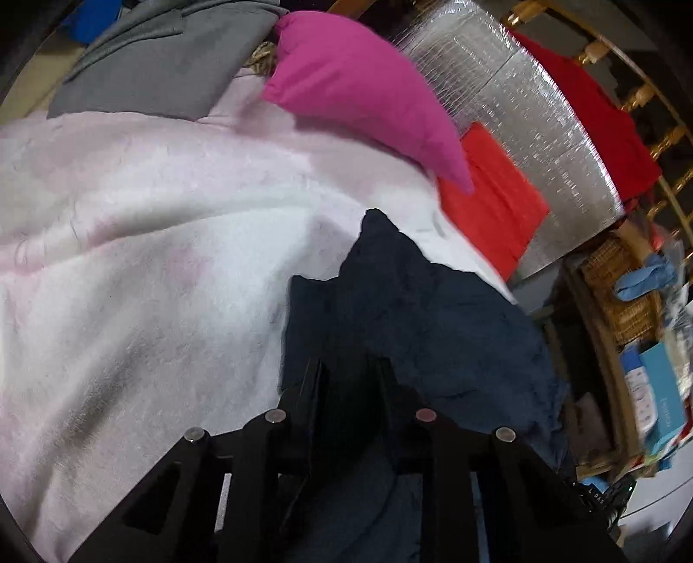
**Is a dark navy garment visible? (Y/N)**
Y

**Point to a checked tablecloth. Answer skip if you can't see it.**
skip

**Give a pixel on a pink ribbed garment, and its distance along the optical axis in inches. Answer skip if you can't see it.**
skip

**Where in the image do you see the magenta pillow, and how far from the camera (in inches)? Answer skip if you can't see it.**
[360, 91], 9.4 inches

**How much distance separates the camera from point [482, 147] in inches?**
approximately 25.1 inches

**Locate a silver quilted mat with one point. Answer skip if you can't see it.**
[533, 126]

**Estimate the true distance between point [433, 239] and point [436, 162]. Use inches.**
approximately 6.0 inches

